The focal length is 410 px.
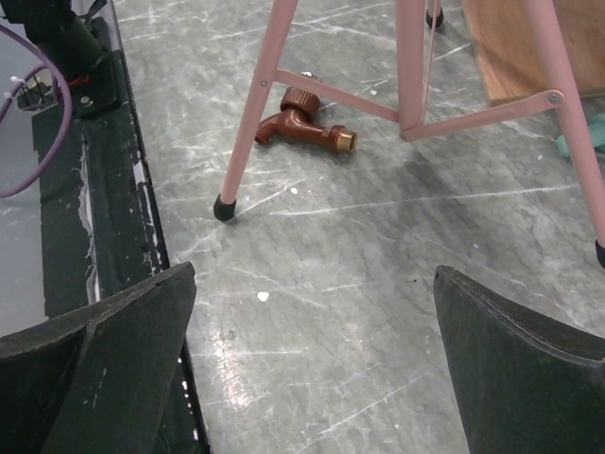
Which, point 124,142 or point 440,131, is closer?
point 440,131

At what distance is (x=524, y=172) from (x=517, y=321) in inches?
12.12

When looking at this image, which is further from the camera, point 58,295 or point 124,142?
point 124,142

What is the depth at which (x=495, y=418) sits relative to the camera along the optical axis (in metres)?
0.09

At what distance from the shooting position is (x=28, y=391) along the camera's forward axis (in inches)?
2.80

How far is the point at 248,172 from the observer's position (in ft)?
1.38

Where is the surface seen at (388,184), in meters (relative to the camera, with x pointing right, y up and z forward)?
(0.080, 0.039, 0.376)

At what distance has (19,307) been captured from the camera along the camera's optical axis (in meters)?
0.40

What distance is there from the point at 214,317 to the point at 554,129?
0.35m

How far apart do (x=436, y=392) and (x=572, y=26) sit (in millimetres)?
387

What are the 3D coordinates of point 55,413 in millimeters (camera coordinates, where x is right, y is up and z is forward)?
(-45, -34, 78)

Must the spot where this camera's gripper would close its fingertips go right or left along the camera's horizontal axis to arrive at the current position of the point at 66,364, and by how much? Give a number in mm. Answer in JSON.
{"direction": "left", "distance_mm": 48}

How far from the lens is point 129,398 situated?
4.13 inches

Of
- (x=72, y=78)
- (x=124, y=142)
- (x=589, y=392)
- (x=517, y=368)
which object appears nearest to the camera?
(x=589, y=392)

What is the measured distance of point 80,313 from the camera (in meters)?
0.10

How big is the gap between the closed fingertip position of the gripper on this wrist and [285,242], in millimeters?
224

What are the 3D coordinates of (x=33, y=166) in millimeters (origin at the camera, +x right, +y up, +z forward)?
(-313, 70, 494)

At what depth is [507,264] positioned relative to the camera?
1.038 feet

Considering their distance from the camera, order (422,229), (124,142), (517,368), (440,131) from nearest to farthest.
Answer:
1. (517,368)
2. (440,131)
3. (422,229)
4. (124,142)

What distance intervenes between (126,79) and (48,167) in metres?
0.15

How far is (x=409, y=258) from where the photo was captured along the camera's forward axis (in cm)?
33.8

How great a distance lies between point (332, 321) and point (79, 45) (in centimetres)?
45.8

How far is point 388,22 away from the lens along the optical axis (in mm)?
484

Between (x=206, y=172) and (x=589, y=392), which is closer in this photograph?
(x=589, y=392)

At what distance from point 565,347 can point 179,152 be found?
1.437 ft

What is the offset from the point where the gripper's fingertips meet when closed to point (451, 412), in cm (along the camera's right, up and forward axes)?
(10.0, -11.1, 12.8)

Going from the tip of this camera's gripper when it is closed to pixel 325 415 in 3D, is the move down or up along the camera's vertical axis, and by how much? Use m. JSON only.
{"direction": "down", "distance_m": 0.118}
